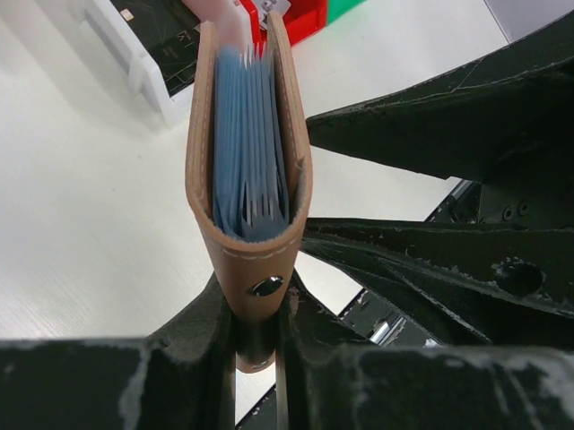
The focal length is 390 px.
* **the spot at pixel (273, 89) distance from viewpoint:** 95 millimetres.
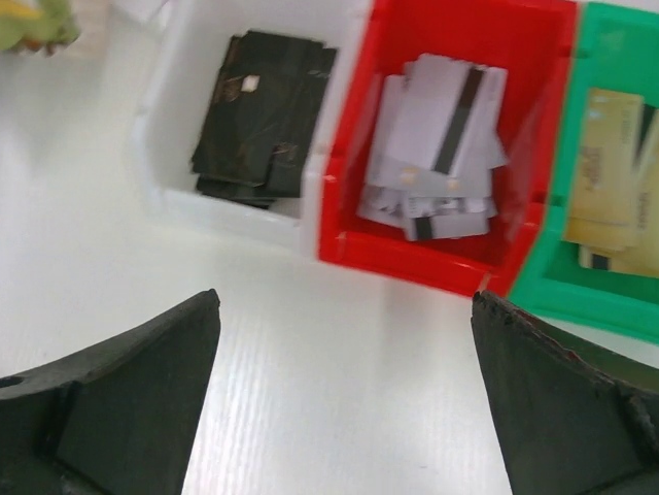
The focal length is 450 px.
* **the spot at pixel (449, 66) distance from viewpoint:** 312 millimetres.
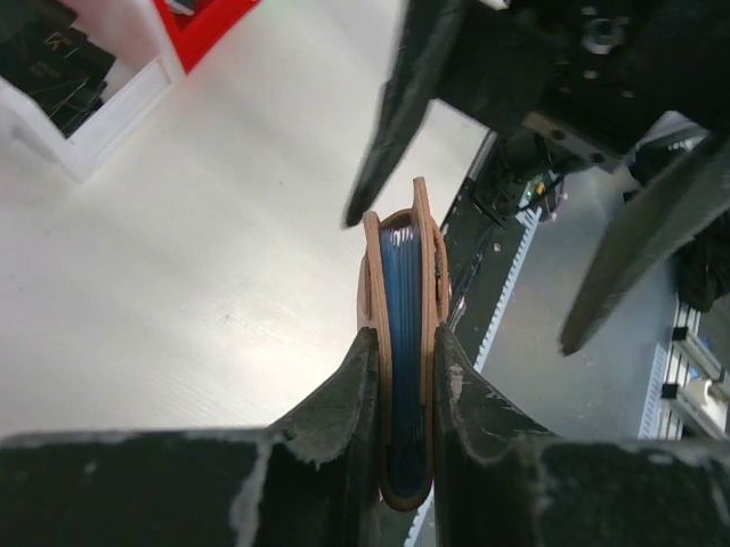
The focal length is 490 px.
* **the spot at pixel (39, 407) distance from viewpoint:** 351 millimetres.
